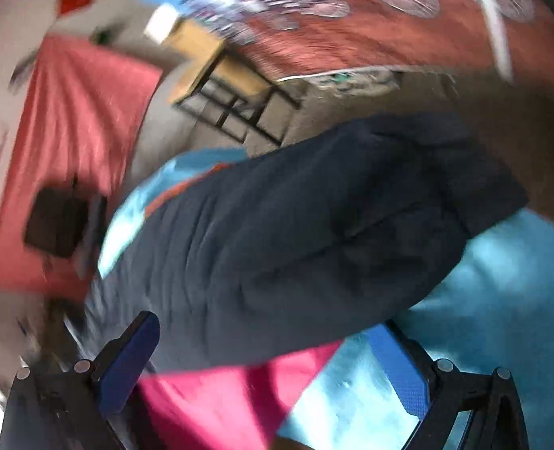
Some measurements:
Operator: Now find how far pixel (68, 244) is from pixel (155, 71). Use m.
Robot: 1.373m
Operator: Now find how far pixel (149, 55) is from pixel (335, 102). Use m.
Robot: 1.523m
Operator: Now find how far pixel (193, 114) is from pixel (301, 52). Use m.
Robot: 0.578m
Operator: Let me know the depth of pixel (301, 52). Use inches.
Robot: 23.3in
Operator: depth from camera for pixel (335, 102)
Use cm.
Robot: 81.7cm
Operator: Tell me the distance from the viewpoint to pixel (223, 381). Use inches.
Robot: 5.6in
